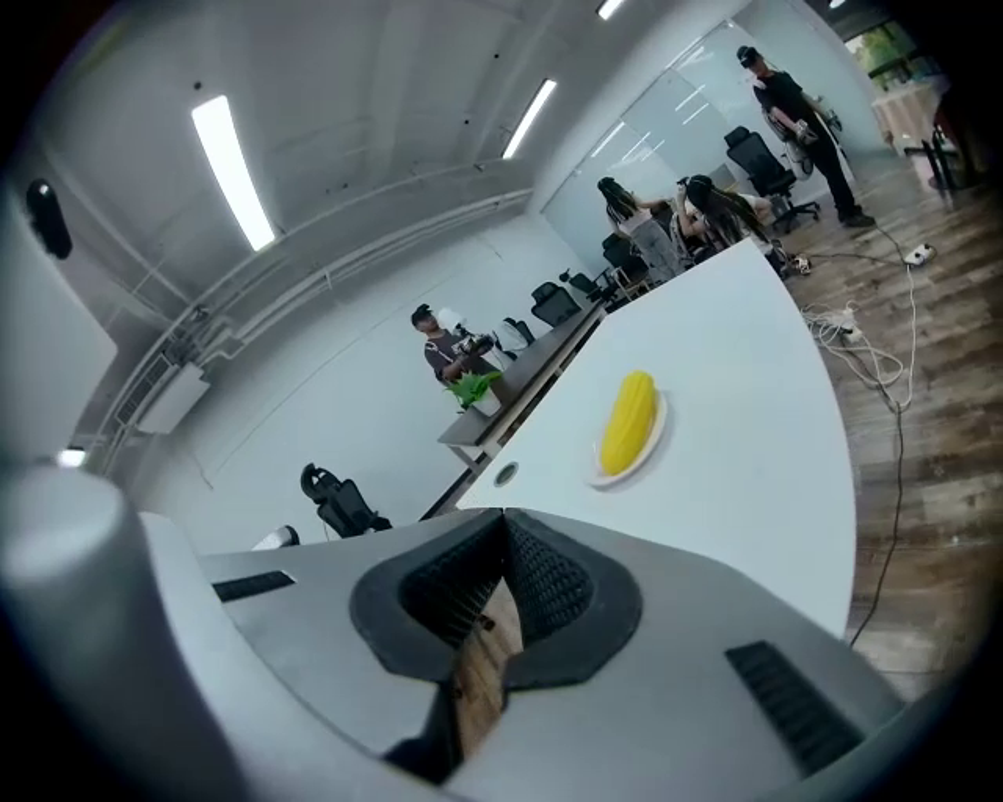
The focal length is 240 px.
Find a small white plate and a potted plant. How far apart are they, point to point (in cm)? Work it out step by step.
Small white plate: at (601, 480), depth ≈ 26.5 cm
Potted plant: at (472, 389), depth ≈ 99.5 cm
Difference in the image plane ≈ 27.3 cm
Depth difference = 99.5 - 26.5 = 73.0 cm
Straight-line distance = √(difference in the image plane² + depth difference²) = √(27.3² + 73.0²) = 77.9 cm
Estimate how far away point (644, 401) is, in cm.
28.4
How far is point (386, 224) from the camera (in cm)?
279.7
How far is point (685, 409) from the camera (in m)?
0.262
